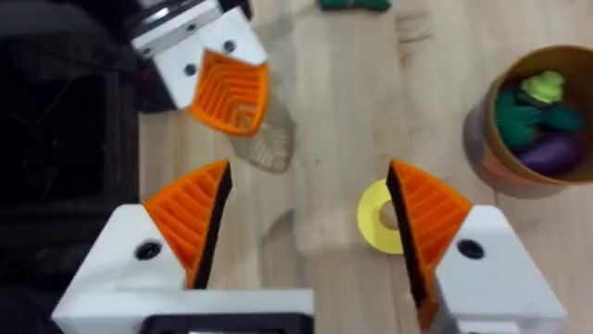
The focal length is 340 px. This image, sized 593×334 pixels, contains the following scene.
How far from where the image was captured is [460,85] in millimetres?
439

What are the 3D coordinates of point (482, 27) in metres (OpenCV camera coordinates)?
(0.242, -0.179, 0.449)

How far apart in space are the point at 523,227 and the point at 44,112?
1664 mm

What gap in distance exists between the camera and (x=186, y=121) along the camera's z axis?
474mm

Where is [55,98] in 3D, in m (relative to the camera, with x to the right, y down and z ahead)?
(-0.991, -0.257, 1.364)

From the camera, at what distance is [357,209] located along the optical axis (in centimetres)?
42.7

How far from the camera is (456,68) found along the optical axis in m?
0.443

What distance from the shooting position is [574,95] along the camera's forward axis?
38.0 centimetres

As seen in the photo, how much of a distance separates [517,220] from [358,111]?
233 millimetres

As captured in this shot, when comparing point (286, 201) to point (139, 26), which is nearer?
point (139, 26)

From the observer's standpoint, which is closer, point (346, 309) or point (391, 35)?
point (346, 309)

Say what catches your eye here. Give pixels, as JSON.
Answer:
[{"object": "ring", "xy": [376, 221]}]

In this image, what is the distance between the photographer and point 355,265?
416 mm

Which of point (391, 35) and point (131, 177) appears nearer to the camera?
point (391, 35)

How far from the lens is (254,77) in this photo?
28.7 centimetres

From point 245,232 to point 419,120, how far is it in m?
0.268

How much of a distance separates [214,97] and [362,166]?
0.719 ft

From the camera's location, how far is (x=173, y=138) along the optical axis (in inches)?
18.60
